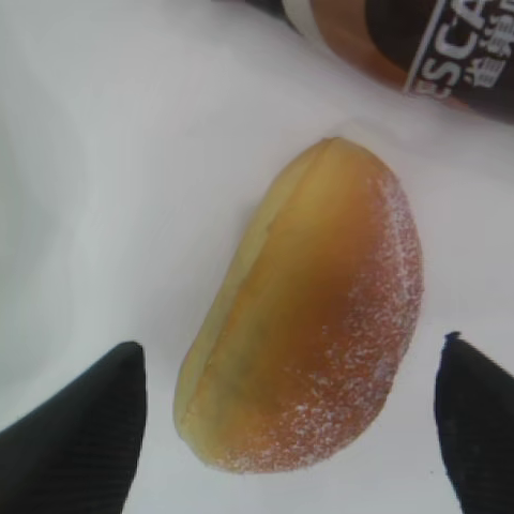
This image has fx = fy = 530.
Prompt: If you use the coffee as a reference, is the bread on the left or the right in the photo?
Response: left

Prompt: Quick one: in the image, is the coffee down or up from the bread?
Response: up

